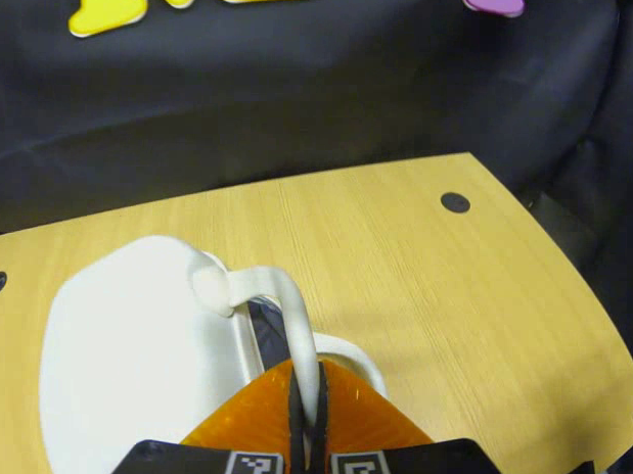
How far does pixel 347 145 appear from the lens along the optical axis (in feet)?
1.727

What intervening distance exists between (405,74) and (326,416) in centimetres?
50.5

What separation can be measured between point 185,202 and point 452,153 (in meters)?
0.514

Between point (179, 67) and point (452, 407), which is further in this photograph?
point (179, 67)

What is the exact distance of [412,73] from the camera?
1.407 ft

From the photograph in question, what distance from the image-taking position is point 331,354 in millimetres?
297

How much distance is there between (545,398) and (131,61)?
71.8 centimetres

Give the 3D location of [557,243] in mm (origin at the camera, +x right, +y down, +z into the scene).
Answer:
(625, 25, 673)

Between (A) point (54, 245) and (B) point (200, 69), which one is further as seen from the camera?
(A) point (54, 245)

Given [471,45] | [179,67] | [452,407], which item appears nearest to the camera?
[452,407]

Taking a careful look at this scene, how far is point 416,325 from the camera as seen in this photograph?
36.5cm

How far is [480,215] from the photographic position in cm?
49.6

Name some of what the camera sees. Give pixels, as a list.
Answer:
- suitcase (142,377)

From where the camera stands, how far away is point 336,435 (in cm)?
8.2

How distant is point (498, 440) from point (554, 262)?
328 mm

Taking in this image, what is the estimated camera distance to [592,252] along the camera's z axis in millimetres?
626

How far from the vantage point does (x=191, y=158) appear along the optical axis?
46.6 centimetres

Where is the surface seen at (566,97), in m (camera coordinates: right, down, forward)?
(0.556, -0.345, 0.495)
